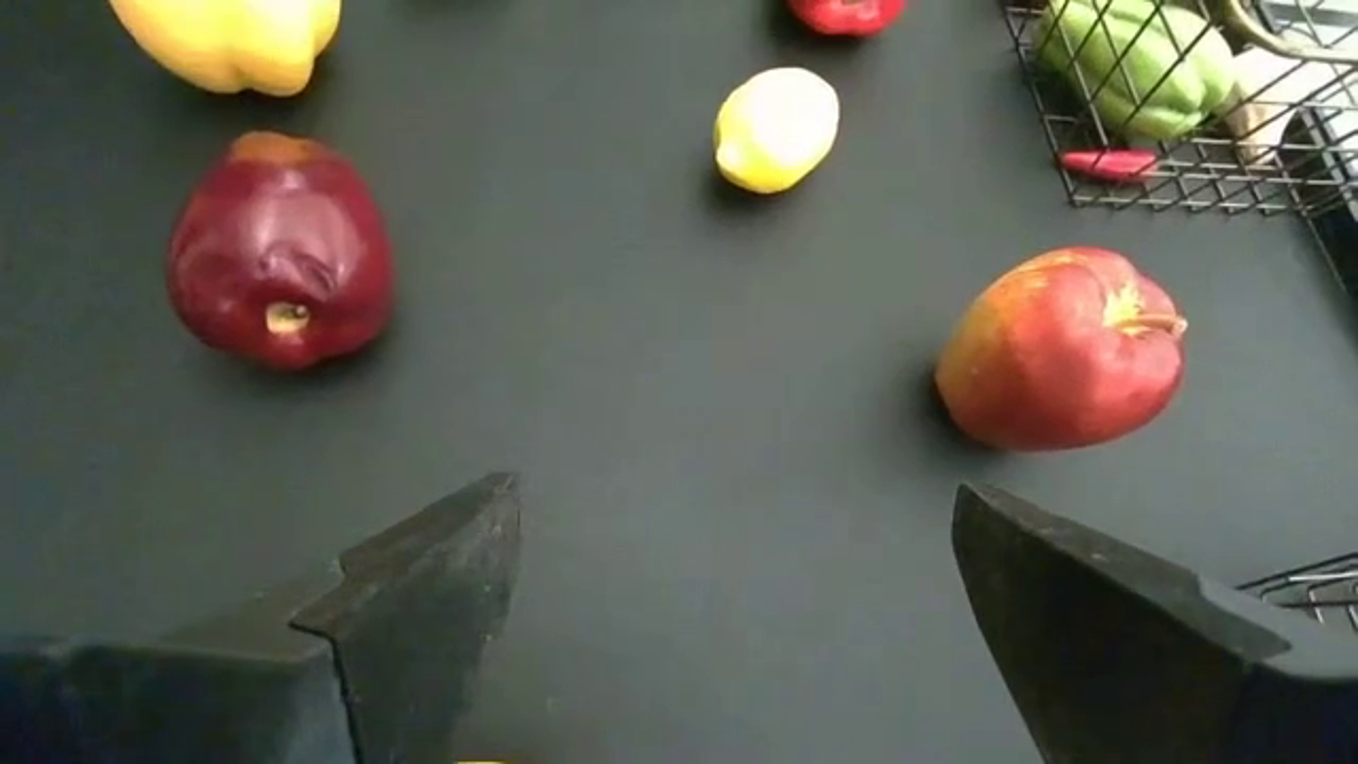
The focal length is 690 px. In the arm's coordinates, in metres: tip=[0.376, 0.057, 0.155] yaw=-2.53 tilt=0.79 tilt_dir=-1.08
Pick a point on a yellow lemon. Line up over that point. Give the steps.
Yellow lemon: at (779, 113)
Going straight down, the gripper lands at: (659, 615)
Error right in the picture ≈ 0.044 m
Error up in the picture ≈ 0.205 m
Picture right, in the arm's axes = (cos(yaw), sin(yaw)) = (cos(-2.53), sin(-2.53)) = (-0.819, -0.574)
Picture up, in the arm's axes = (-sin(yaw), cos(yaw)) = (0.574, -0.819)
Move = error right × picture right + error up × picture up = 0.044 × (-0.819, -0.574) + 0.205 × (0.574, -0.819) = (0.082, -0.193) m
New position = tip + move = (0.376, 0.057) + (0.082, -0.193) = (0.458, -0.136) m
Distance to move = √(0.082² + (-0.193)²) = 0.210 m
Lined up before the move (within 0.02 m)? 0.210 ≥ 0.02, so no
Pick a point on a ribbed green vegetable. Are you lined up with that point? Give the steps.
Ribbed green vegetable: at (1191, 94)
Going straight down, the gripper lands at: (659, 615)
Error right in the picture ≈ 0.263 m
Error up in the picture ≈ 0.251 m
Picture right, in the arm's axes = (cos(yaw), sin(yaw)) = (cos(-2.53), sin(-2.53)) = (-0.819, -0.574)
Picture up, in the arm's axes = (-sin(yaw), cos(yaw)) = (0.574, -0.819)
Move = error right × picture right + error up × picture up = 0.263 × (-0.819, -0.574) + 0.251 × (0.574, -0.819) = (-0.071, -0.357) m
New position = tip + move = (0.376, 0.057) + (-0.071, -0.357) = (0.305, -0.300) m
Distance to move = √((-0.071)² + (-0.357)²) = 0.364 m
Lined up (within 0.02 m)? 0.364 ≥ 0.02, so no
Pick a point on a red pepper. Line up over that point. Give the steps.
Red pepper: at (1125, 166)
Going straight down, the gripper lands at: (659, 615)
Error right in the picture ≈ 0.252 m
Error up in the picture ≈ 0.237 m
Picture right, in the arm's axes = (cos(yaw), sin(yaw)) = (cos(-2.53), sin(-2.53)) = (-0.819, -0.574)
Picture up, in the arm's axes = (-sin(yaw), cos(yaw)) = (0.574, -0.819)
Move = error right × picture right + error up × picture up = 0.252 × (-0.819, -0.574) + 0.237 × (0.574, -0.819) = (-0.070, -0.339) m
New position = tip + move = (0.376, 0.057) + (-0.070, -0.339) = (0.306, -0.282) m
Distance to move = √((-0.070)² + (-0.339)²) = 0.346 m
Lined up before the move (within 0.02 m)? 0.346 ≥ 0.02, so no
